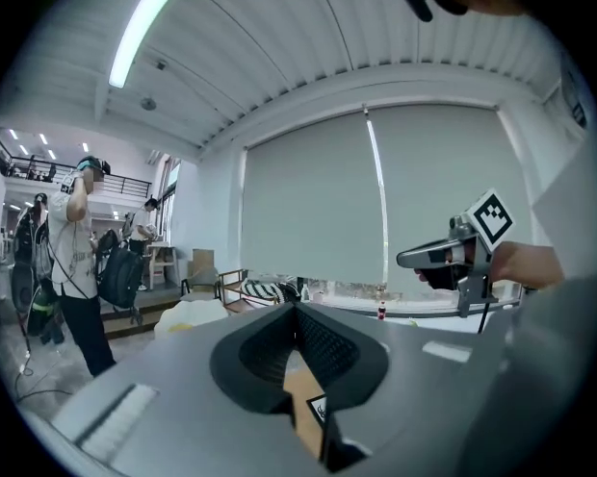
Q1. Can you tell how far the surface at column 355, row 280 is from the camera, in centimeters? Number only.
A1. 127.2

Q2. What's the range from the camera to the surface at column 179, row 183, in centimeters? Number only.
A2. 275.4

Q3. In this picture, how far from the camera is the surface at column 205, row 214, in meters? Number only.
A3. 2.081

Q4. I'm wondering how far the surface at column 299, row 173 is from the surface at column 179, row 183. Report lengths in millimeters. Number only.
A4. 3151

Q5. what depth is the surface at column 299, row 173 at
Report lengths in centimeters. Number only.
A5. 155.2

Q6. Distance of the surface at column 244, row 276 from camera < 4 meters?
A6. yes

